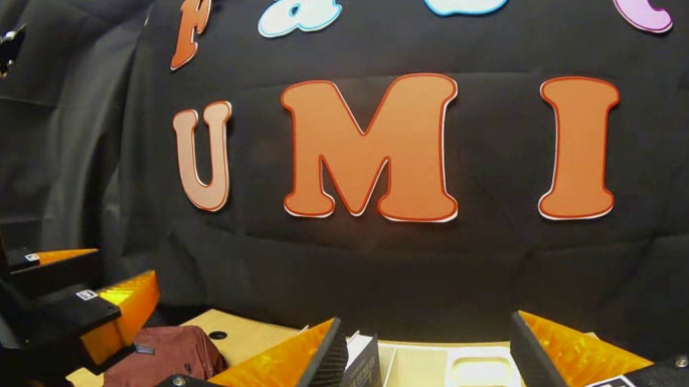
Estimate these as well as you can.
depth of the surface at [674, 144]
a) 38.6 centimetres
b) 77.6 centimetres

a

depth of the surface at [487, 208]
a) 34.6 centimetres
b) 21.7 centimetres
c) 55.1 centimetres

c

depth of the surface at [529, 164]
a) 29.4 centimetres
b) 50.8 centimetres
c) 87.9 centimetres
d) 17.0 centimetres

b

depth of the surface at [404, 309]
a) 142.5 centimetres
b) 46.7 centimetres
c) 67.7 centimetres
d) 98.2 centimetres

c

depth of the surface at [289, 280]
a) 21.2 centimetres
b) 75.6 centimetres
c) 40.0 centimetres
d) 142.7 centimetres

b

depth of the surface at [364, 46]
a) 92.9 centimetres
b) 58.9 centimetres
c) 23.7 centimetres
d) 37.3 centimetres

b

